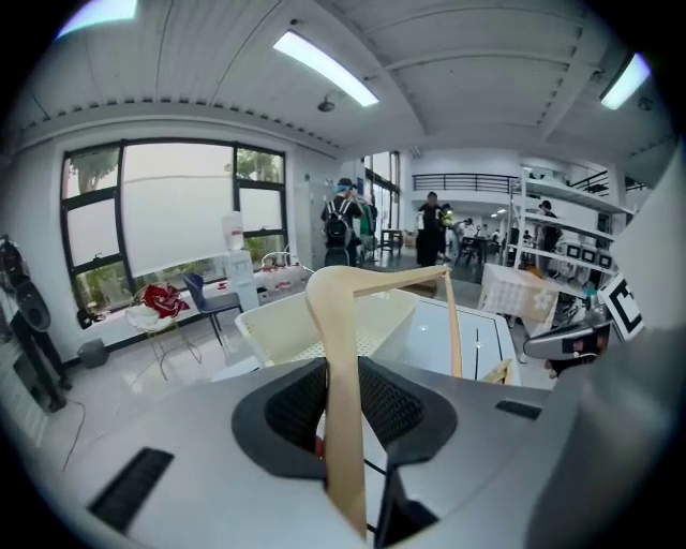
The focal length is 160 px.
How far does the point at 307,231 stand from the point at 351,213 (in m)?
1.01

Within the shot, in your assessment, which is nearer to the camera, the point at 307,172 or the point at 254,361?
the point at 254,361

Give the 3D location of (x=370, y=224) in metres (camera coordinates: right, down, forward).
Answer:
(0.713, -1.288, 3.872)

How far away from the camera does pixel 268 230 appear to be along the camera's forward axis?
8.988 ft

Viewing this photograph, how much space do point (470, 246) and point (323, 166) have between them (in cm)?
400.3

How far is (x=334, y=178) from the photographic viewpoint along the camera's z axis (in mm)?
3330

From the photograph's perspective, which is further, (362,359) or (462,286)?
(462,286)

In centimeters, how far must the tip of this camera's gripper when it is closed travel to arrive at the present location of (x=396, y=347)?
25.1

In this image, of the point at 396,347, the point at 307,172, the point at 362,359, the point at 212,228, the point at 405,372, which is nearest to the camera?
the point at 405,372

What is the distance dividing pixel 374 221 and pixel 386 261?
1059mm

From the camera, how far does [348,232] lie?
183.9 centimetres

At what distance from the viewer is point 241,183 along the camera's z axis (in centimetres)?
219.2

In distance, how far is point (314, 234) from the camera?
2.63 m

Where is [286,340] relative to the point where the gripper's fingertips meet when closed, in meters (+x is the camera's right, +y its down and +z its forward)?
(-0.142, 0.104, 0.264)

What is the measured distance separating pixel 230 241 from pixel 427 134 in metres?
3.44

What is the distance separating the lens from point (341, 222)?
1.81 m

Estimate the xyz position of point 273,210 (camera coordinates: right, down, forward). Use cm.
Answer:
(-124.2, -121.6, 274.3)

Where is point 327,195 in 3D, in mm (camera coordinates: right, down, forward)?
(-247, -1433, 2687)

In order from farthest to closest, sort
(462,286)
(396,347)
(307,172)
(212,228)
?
(307,172), (462,286), (212,228), (396,347)

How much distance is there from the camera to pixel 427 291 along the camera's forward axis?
98.14 inches

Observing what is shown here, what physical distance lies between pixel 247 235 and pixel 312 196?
1274 millimetres

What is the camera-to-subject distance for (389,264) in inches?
148.62

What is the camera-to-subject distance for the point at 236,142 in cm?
188.6

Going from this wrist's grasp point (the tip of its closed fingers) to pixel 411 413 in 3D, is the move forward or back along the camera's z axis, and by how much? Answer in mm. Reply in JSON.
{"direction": "back", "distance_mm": 48}

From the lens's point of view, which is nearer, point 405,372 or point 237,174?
point 405,372

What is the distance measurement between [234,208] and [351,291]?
288.6 cm

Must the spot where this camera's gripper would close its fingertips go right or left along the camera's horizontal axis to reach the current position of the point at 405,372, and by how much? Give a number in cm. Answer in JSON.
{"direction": "right", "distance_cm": 2.7}
